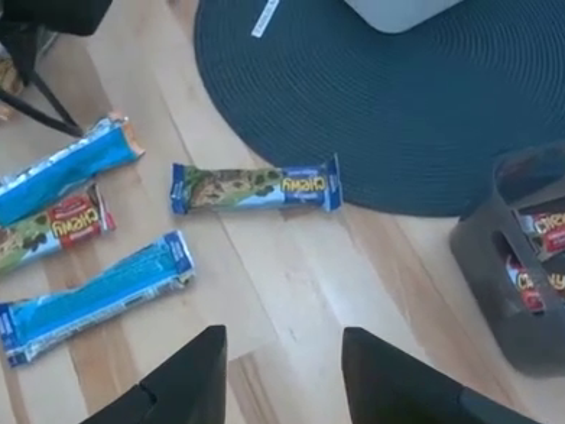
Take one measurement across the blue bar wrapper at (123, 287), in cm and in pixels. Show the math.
True size ≈ 13.7 cm
Endpoints: (1, 338), (191, 259)
Size in pixels = √((191 - 1)² + (338 - 259)²) = 206 px
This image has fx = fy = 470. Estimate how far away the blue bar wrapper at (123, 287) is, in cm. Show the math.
Distance from the camera = focal length × true size / size in pixels = 470 × 13.7 / 206 = 31.3 cm
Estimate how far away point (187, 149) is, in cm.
38.5
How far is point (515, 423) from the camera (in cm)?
6.3
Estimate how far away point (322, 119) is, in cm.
39.9
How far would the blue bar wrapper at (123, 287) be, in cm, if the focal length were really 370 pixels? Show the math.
Distance from the camera = focal length × true size / size in pixels = 370 × 13.7 / 206 = 24.6 cm
